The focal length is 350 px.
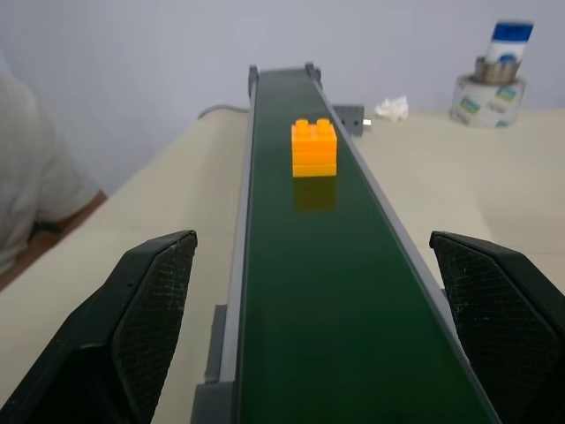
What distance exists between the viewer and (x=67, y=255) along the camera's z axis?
304 mm

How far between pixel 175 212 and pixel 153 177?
109 millimetres

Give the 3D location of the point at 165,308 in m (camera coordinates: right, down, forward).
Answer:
(-0.026, 0.021, 0.077)

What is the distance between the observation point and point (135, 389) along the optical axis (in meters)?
0.063

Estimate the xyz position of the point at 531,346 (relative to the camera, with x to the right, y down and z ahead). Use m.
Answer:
(0.045, 0.024, 0.063)

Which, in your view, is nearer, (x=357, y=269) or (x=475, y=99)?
(x=357, y=269)

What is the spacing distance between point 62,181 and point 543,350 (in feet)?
2.125

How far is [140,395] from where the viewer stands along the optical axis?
6.4 centimetres

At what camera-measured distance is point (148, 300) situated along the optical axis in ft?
0.226

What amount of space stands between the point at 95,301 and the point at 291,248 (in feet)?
0.374

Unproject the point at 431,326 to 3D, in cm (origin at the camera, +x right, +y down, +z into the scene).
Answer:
(5.4, 4.1, 12.5)

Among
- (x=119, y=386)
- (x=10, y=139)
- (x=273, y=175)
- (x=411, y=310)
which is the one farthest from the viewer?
(x=10, y=139)

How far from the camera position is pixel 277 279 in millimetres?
153

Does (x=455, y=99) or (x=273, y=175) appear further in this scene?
(x=455, y=99)

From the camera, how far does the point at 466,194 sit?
0.355 m

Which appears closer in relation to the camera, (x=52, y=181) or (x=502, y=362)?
(x=502, y=362)

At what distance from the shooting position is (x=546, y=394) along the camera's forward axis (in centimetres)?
6.1

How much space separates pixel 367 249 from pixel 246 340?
0.242 feet

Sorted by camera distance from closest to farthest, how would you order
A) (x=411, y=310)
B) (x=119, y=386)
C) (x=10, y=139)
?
(x=119, y=386) → (x=411, y=310) → (x=10, y=139)

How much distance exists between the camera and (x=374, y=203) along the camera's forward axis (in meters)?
0.202

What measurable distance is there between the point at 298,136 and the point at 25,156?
0.476 meters

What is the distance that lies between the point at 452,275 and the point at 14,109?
59.8cm

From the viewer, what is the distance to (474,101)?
1.625 ft
